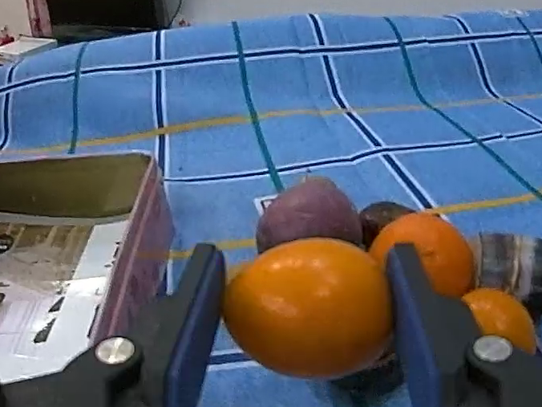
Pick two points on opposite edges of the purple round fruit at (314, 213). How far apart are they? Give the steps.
True size ~ 4.5 cm
Endpoints: (259, 216), (359, 211)
Size in the image = sqrt((359 - 259)**2 + (216 - 211)**2) = 100 px
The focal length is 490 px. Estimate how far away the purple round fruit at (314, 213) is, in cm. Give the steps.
Distance = focal length * true size / size in the image = 490 * 4.5 / 100 = 22.1 cm
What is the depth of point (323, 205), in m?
0.214
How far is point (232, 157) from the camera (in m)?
0.361
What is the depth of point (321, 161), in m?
0.347
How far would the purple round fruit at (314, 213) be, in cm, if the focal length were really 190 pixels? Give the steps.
Distance = focal length * true size / size in the image = 190 * 4.5 / 100 = 8.6 cm
